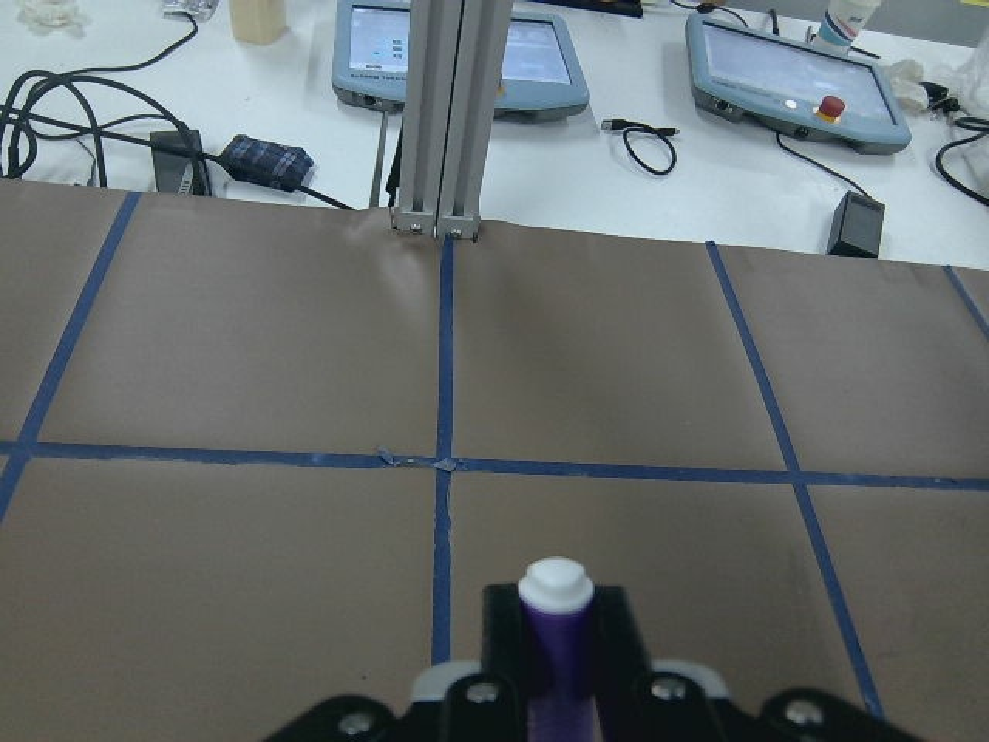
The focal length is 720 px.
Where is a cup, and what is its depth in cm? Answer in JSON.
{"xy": [832, 39], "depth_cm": 105.0}
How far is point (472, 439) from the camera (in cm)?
47.0
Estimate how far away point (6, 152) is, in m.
0.621
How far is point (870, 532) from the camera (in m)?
0.473
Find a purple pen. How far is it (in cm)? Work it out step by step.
Pixel: (553, 588)
Edges: (530, 650), (589, 650)
Size in pixels = 589 - 530 = 59 px
Actual size ≈ 1.1 cm
Distance from the camera = focal length · actual size / size in pixels = 720 · 1.1 / 59 = 13.4 cm
